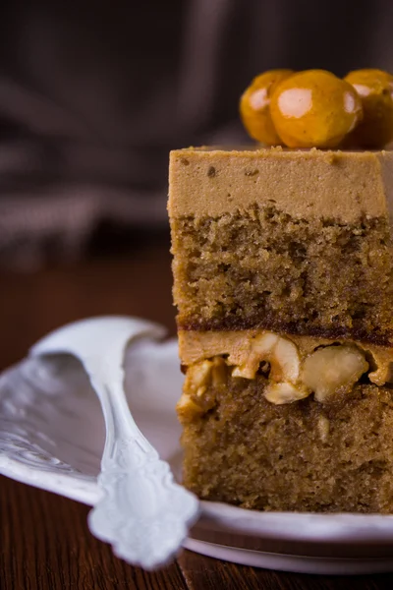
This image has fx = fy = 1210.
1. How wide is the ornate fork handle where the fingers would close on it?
15 mm.
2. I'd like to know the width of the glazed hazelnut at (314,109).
17 mm.
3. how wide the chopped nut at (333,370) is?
9 mm.
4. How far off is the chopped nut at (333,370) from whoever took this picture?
227 mm.
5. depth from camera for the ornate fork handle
204 mm.
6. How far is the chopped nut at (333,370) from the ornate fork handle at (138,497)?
47 mm.
